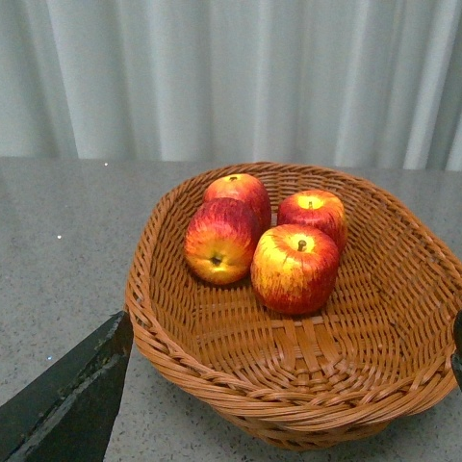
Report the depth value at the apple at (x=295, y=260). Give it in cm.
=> roughly 27.9 centimetres
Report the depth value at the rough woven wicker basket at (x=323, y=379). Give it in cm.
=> roughly 25.5 centimetres
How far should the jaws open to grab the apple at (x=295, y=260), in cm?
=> roughly 6.5 centimetres
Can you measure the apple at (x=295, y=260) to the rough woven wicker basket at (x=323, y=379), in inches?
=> roughly 3.3 inches
